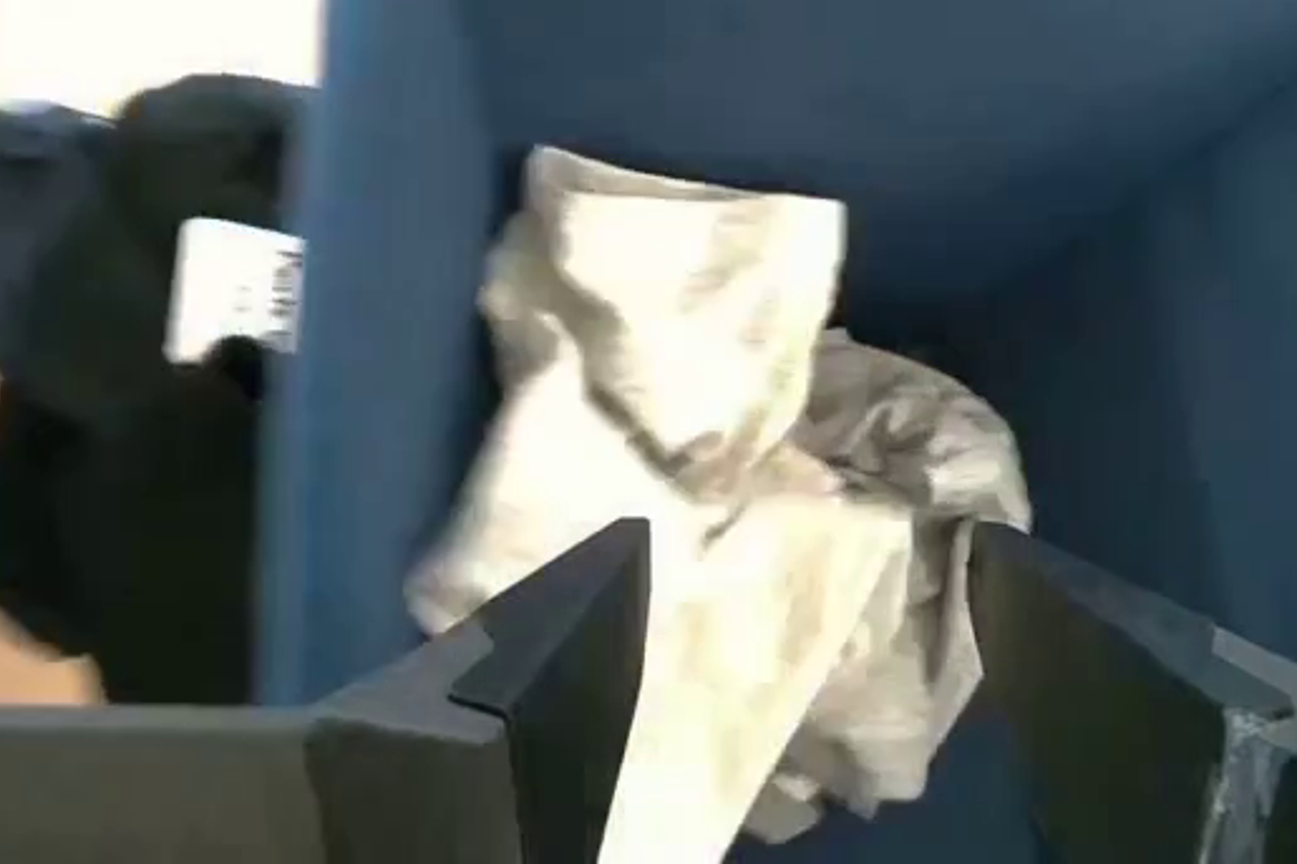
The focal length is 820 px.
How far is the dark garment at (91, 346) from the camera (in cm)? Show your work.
Real size ~ 18.3 cm
Edge pixels: (66, 650), (111, 123)
Apparent size = sqrt((111 - 66)**2 + (650 - 123)**2) = 529 px
Depth = focal length * real size / apparent size = 820 * 18.3 / 529 = 28.4 cm
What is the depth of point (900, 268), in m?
0.269
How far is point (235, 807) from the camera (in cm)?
3.5
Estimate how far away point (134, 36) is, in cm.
35.1
